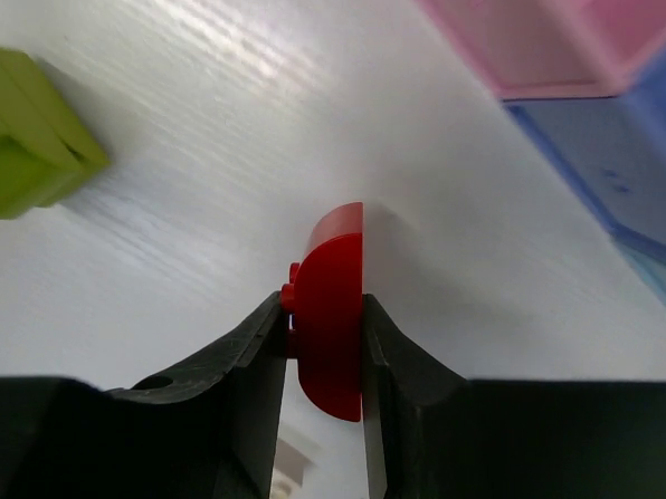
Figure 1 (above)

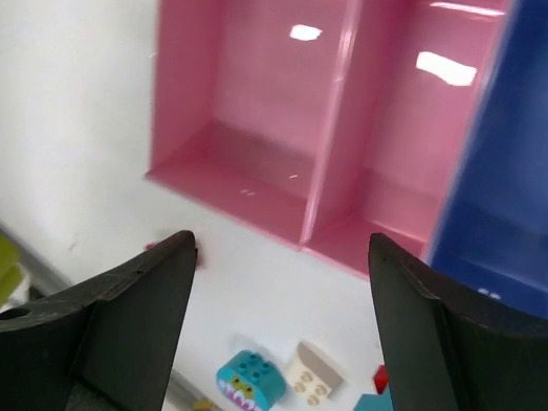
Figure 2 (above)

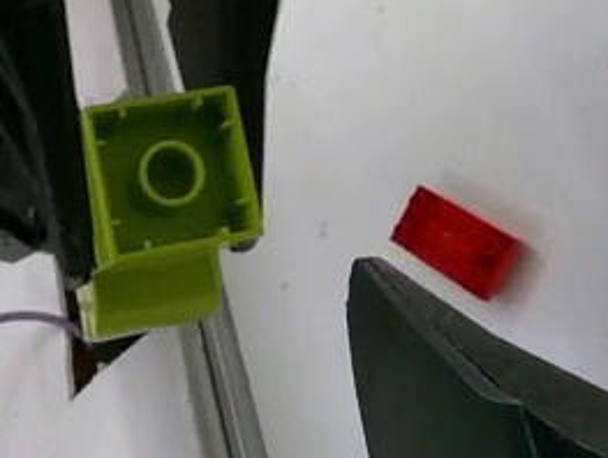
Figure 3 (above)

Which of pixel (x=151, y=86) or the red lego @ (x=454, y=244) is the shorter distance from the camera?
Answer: red lego @ (x=454, y=244)
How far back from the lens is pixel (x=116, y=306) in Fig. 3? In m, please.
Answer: 0.215
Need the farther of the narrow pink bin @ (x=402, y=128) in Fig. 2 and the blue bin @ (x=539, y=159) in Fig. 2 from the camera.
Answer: narrow pink bin
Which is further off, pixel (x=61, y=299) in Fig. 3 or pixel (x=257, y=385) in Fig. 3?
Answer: pixel (x=61, y=299) in Fig. 3
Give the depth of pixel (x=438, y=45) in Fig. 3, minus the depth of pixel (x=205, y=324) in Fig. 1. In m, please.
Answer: 0.305
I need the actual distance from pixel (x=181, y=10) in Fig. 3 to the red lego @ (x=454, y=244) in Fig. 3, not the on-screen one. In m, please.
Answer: 0.246
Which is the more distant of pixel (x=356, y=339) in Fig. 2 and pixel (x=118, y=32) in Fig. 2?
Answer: pixel (x=118, y=32) in Fig. 2
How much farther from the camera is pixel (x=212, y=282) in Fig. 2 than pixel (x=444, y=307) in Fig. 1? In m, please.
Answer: 0.245
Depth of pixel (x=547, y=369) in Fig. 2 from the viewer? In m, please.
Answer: 0.046
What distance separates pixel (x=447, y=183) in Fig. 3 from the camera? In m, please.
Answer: 0.470
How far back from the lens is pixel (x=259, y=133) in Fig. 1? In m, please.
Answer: 0.165
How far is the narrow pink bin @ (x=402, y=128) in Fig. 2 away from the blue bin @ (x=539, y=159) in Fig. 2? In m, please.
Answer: 0.086
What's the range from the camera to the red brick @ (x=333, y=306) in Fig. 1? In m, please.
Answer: 0.122
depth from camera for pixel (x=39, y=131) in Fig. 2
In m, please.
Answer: 0.550
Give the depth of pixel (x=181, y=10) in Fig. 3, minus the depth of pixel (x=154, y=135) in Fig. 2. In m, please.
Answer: -0.104
